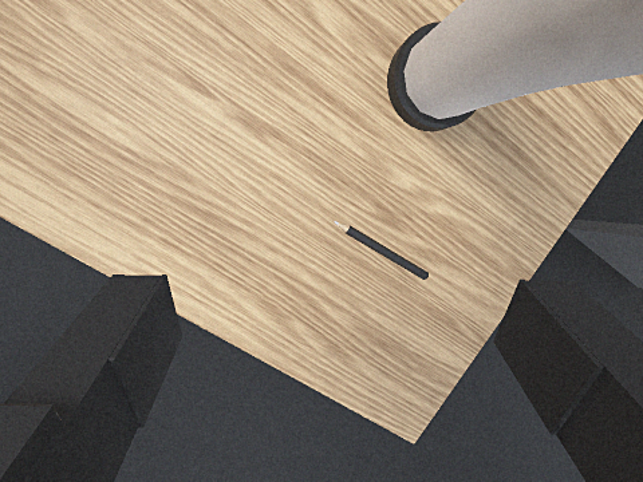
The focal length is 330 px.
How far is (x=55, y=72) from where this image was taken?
0.259 meters

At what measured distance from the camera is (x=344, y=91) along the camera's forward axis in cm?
30.5

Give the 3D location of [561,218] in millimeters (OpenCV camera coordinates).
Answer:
(255, -24, 367)

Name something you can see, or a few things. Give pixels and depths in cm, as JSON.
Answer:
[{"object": "pencil", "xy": [383, 251], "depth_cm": 32.5}]

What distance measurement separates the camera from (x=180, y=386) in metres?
1.239

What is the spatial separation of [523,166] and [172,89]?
34.5 cm

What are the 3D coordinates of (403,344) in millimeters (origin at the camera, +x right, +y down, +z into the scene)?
(86, 109, 353)

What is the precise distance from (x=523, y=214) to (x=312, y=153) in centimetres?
23.0

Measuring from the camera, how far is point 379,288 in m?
0.339

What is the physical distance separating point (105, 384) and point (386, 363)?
327mm

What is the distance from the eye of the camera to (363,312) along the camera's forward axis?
340 mm

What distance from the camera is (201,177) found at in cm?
29.2

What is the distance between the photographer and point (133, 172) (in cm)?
28.0

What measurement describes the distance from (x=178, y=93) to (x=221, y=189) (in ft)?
0.290

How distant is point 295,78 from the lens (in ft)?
0.968
